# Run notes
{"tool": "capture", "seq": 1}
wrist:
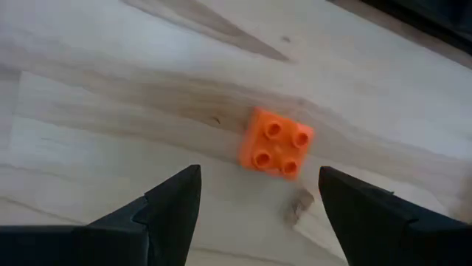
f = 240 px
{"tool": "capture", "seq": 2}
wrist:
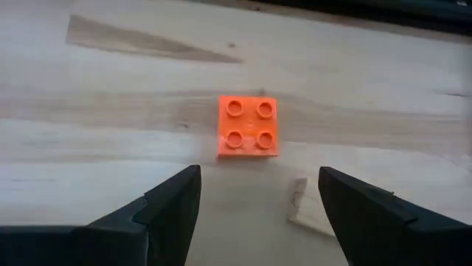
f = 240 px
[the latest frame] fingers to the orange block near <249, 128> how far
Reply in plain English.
From the end effector fingertips to the orange block near <249, 128> it is 0.03m.

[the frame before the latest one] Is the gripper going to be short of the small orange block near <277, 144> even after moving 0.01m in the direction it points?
yep

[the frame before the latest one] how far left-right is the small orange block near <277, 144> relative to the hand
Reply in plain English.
Seen from the wrist camera, the small orange block near <277, 144> is offset from the fingertips by 0.01m right.

